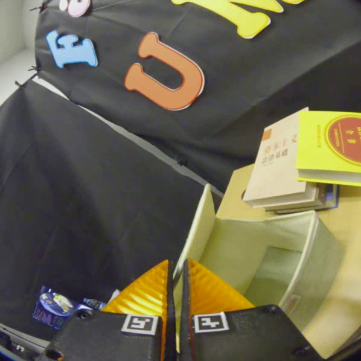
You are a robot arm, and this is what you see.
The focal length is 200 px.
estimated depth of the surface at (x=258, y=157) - 19.5 inches.
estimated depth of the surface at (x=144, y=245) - 35.2 inches.
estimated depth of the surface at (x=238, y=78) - 20.4 inches.
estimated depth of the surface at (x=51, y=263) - 29.2 inches.
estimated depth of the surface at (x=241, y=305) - 2.9 inches.
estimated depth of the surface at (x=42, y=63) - 32.6 inches.
